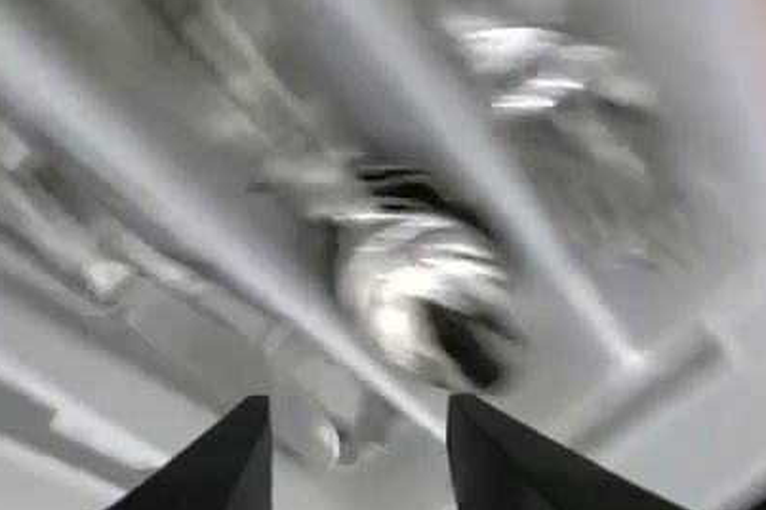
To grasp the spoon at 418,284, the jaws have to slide right.
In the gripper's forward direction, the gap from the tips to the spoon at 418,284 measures 6.3 centimetres.
